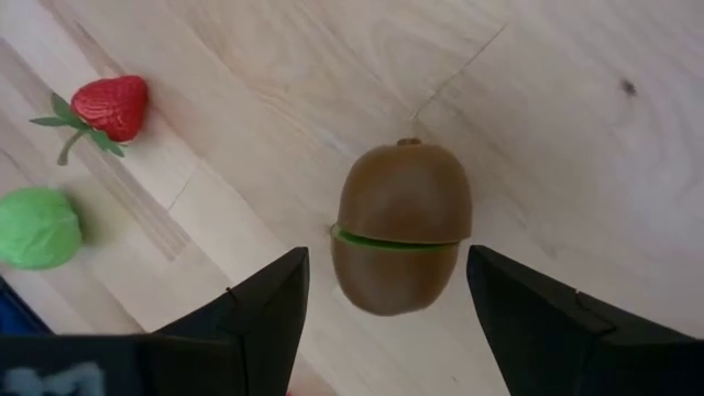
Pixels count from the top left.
How far forward, along the gripper's axis, is the green ball at (40, 230) from the tips of the jaws?
[a] 88 mm
[b] 21 mm
[c] 182 mm
[d] 43 mm
[a]
How far are the gripper fingertips from the toy strawberry at (103, 113)?
[a] 228 mm
[b] 105 mm
[c] 72 mm
[d] 155 mm
[d]
In the tool frame, what is the left/right and up/down move toward the toy kiwi at (402, 227)? In millimeters, please.
right 5 mm, up 7 mm
is the gripper right of the green ball at (40, 230)
[a] No
[b] Yes
[b]
Given the gripper's current pointing direction, how far ahead of the fingertips is the toy kiwi at (402, 227)? In millimeters, please.
10 mm
